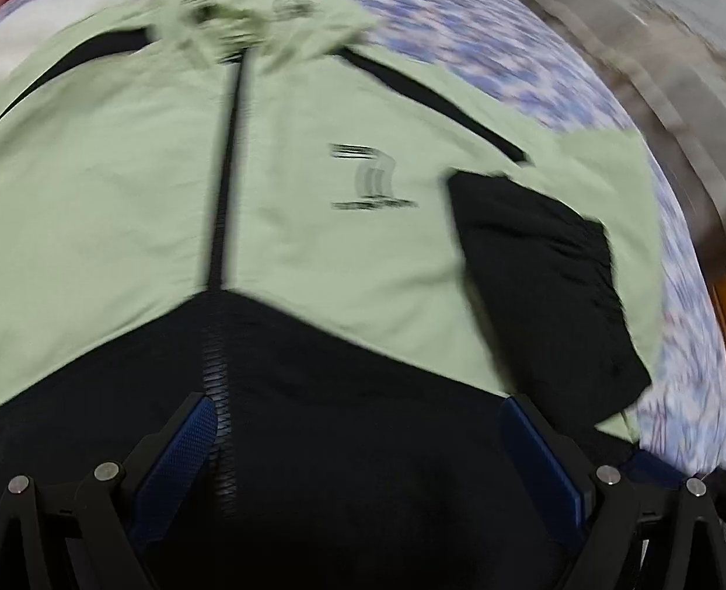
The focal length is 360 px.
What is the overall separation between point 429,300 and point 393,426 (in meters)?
0.065

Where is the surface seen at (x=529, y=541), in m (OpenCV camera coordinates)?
(0.083, 0.121, 0.132)

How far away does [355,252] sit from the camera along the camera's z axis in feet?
0.589

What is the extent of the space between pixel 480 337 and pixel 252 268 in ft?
0.384

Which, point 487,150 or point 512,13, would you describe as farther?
point 512,13

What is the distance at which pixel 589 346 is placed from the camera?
0.182 m

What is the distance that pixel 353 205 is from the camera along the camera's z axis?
191mm

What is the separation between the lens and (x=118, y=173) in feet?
0.549

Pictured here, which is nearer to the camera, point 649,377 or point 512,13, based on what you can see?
point 649,377

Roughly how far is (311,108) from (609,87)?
3.773 feet

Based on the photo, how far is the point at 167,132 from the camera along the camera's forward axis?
188mm

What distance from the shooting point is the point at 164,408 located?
0.125m

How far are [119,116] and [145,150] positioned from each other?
47mm

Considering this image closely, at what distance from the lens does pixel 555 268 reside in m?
0.193

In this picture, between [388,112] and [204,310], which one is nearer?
[204,310]

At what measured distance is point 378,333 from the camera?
164 millimetres

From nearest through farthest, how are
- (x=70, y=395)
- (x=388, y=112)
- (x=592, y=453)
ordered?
(x=70, y=395) → (x=592, y=453) → (x=388, y=112)

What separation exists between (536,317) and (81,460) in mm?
230

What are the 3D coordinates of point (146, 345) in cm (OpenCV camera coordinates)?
(-9.3, 2.2, 13.4)

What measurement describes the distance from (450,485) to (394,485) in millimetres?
26

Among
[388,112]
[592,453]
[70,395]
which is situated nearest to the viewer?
[70,395]

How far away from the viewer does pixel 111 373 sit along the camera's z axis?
0.124 meters

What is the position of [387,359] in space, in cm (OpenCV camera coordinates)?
(1.1, 2.9, 15.9)
